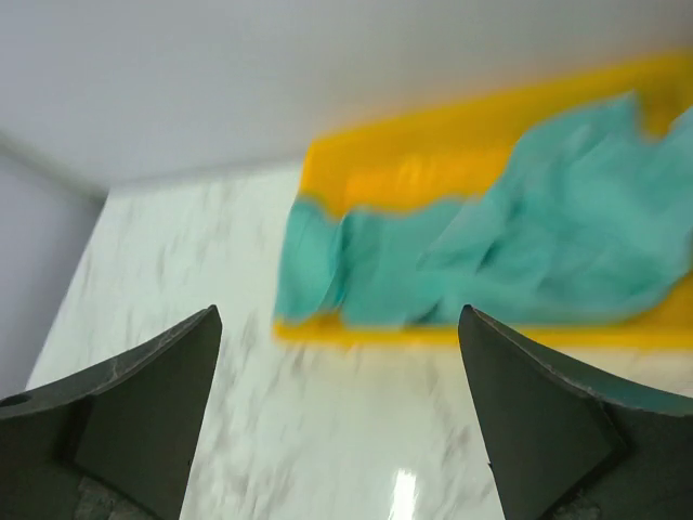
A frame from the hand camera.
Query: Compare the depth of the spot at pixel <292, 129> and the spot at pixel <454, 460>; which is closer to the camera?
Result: The spot at pixel <454, 460>.
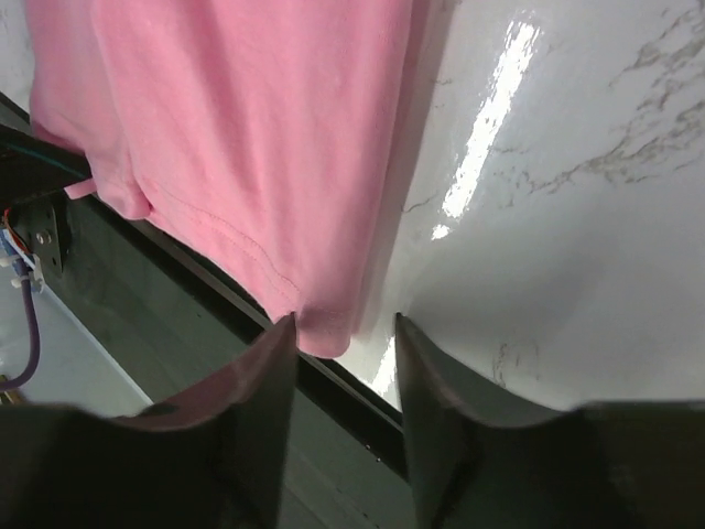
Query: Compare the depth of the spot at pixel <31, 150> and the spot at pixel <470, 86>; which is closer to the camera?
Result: The spot at pixel <470, 86>.
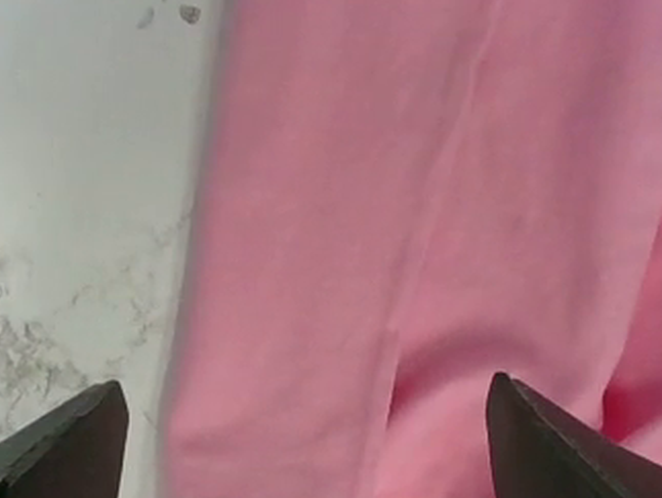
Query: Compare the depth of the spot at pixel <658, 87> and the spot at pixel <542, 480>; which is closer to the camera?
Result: The spot at pixel <542, 480>.
